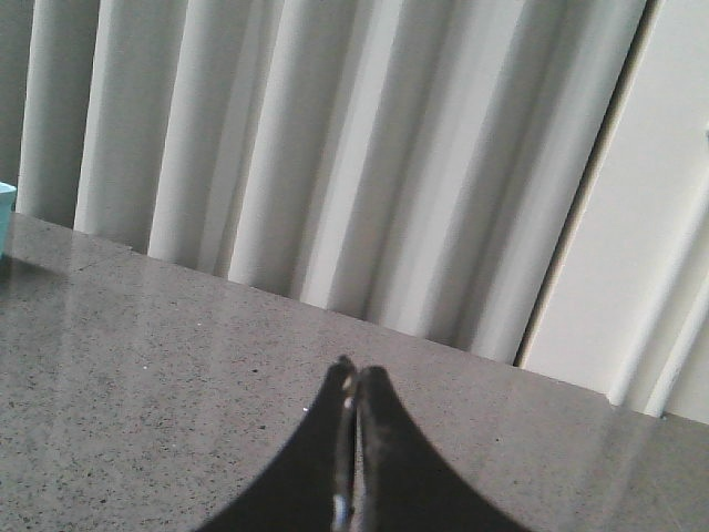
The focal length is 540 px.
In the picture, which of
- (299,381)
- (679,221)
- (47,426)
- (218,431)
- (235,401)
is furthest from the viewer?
(679,221)

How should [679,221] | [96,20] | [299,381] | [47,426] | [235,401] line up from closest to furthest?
[47,426]
[235,401]
[299,381]
[679,221]
[96,20]

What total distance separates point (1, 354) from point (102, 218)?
361 mm

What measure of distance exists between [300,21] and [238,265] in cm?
33.6

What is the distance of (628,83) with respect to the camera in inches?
25.10

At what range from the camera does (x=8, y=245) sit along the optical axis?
0.687m

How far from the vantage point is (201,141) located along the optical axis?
75.3 cm

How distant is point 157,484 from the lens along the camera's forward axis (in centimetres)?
38.0

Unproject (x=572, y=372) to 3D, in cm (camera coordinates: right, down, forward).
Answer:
(28.2, 15.7, 72.1)

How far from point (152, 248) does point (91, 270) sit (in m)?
0.127

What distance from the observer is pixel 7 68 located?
79.2cm

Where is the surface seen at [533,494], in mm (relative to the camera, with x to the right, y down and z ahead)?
(152, 210, 477)

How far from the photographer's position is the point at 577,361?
0.716m

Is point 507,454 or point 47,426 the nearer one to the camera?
point 47,426

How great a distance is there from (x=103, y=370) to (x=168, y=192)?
0.341m

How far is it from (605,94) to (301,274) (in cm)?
45.5

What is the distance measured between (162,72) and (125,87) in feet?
0.173

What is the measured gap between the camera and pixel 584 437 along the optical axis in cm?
59.8

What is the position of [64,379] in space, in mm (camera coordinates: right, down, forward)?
(-249, 106, 464)

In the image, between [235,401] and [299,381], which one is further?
[299,381]

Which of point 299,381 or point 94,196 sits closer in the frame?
point 299,381

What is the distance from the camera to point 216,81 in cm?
73.2

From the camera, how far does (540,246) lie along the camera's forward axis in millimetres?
693
